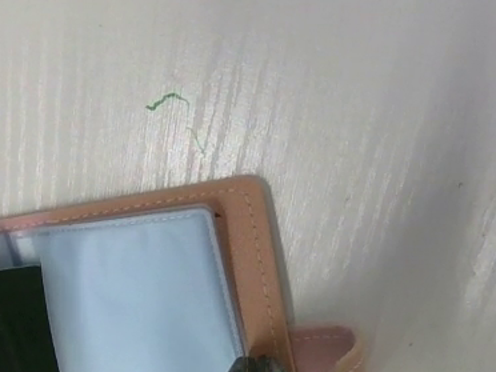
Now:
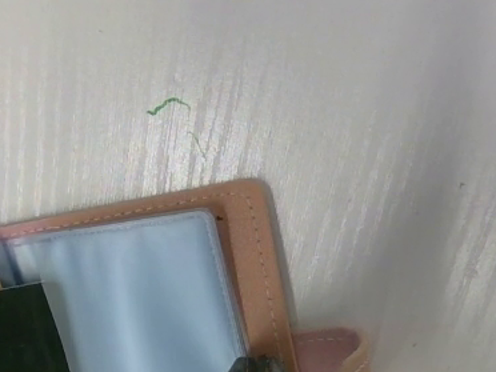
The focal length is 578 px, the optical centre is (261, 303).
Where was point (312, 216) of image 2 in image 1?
[310, 214]
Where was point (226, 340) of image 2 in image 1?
[224, 337]
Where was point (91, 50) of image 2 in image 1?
[91, 44]
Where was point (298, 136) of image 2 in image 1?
[296, 133]
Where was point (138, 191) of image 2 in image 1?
[136, 186]
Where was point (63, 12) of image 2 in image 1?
[63, 6]
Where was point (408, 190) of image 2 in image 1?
[407, 188]
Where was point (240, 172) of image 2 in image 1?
[238, 169]
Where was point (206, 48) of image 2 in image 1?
[205, 44]
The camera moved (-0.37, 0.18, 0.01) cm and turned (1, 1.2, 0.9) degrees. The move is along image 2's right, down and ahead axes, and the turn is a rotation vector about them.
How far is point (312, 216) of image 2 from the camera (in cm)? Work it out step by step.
Same point in image 1: (310, 214)
Lens distortion: small
With the camera's turn undone = (310, 214) rotated by (-1, -1.2, -0.9) degrees = (296, 224)
Parallax in x = 296 - 312 = -16 px
Pixels from centre = 296 - 261 = 35 px
Depth = (focal length × move right - pixels from centre × move ahead) / parallax = (578 × (-0.37) - 35 × 0.01) / (-16) = (-213.86 - 0.35) / (-16) = -214.21 / (-16) = 13.4 cm
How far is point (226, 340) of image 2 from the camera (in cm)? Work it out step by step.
Same point in image 1: (224, 337)
Lens distortion: small
With the camera's turn undone = (224, 337) rotated by (-1, -1.2, -0.9) degrees = (212, 348)
Parallax in x = 212 - 226 = -14 px
Pixels from centre = 212 - 261 = -49 px
Depth = (focal length × move right - pixels from centre × move ahead) / parallax = (578 × (-0.37) - (-49) × 0.01) / (-14) = (-213.86 - (-0.49)) / (-14) = -213.37 / (-14) = 15.2 cm
